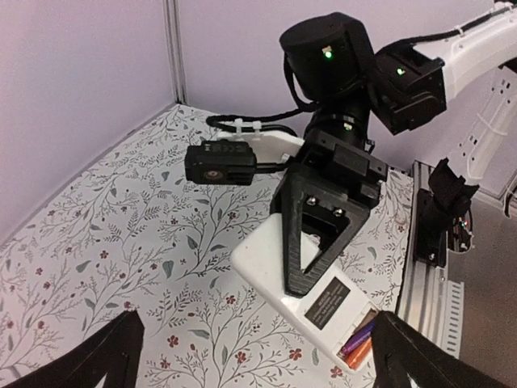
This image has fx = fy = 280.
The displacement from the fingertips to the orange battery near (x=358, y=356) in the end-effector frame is 0.073 m to the right, 0.092 m down and 0.038 m forward.
